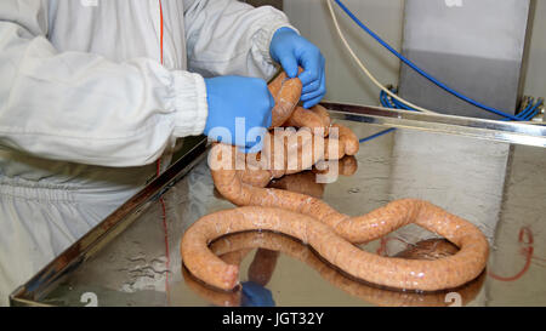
I want to know how far the blue latex glove @ (303, 58) is from the camera. In metres, please. Tell me briefly. Answer: About 1.36 m.
